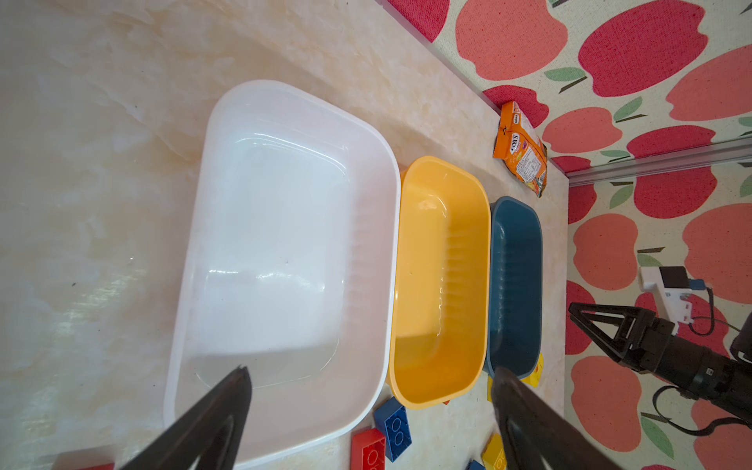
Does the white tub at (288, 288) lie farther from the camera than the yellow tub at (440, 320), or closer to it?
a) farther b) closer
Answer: b) closer
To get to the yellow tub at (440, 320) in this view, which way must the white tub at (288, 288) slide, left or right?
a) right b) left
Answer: a) right
